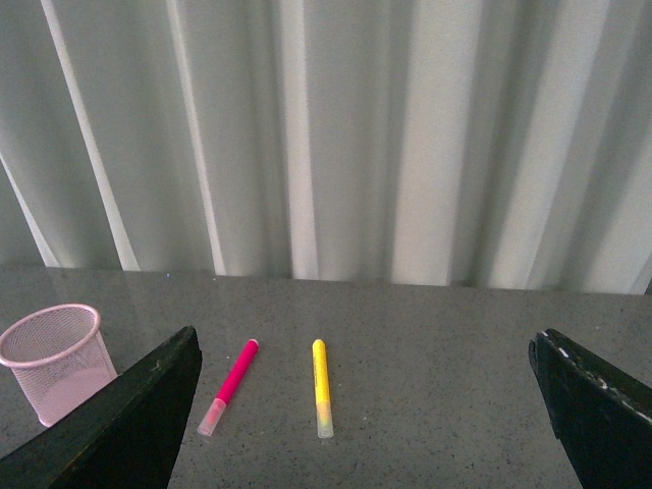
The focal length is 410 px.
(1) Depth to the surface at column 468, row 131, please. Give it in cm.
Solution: About 51.4 cm
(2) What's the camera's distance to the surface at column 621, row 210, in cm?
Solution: About 56.3 cm
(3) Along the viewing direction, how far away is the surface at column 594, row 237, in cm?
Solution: About 60.4 cm
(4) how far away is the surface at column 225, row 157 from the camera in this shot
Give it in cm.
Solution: About 57.2 cm
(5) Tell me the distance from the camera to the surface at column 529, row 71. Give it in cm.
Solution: About 49.9 cm
